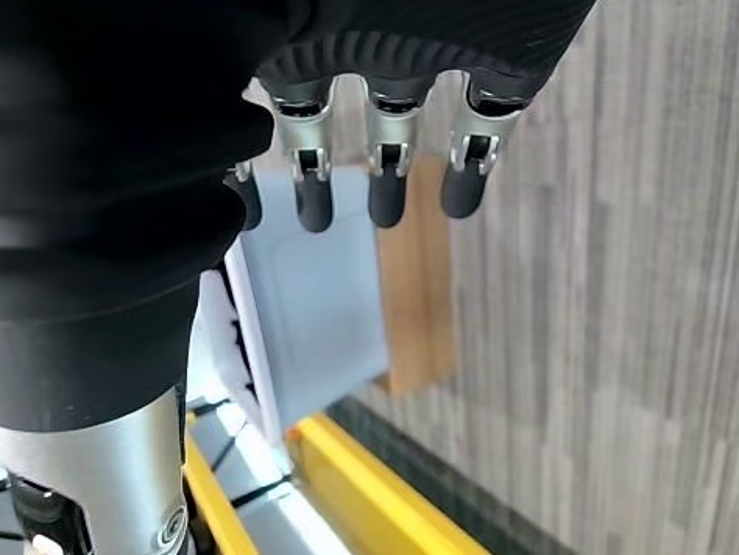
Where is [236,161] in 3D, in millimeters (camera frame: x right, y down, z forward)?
(-18, -15, 66)

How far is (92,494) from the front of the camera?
2.83 inches

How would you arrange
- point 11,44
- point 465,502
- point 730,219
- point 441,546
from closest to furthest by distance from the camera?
point 11,44 → point 730,219 → point 441,546 → point 465,502

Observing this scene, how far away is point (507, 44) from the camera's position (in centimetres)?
8.9

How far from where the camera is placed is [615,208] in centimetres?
63.6

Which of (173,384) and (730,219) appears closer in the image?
(173,384)

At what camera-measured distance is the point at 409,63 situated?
0.295 feet

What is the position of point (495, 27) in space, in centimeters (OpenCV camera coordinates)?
(2.1, -4.1, 8.4)

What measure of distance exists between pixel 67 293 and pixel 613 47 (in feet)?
2.15

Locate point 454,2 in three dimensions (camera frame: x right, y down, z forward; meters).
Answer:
(0.013, -0.042, 0.079)

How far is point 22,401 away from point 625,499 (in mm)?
909

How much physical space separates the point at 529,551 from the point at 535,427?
0.34 m

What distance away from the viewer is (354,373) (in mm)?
879

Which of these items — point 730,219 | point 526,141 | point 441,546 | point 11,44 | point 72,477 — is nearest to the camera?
point 11,44

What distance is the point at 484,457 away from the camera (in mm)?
1038

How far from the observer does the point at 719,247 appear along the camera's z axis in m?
0.56

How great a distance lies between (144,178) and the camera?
54 mm

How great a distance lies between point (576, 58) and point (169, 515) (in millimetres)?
668

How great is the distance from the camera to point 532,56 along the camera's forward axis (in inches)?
3.68

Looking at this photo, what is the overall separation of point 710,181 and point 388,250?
0.45m

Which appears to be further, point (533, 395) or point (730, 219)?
point (533, 395)

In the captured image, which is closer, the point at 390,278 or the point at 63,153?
the point at 63,153

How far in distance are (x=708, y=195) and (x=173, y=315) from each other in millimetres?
628
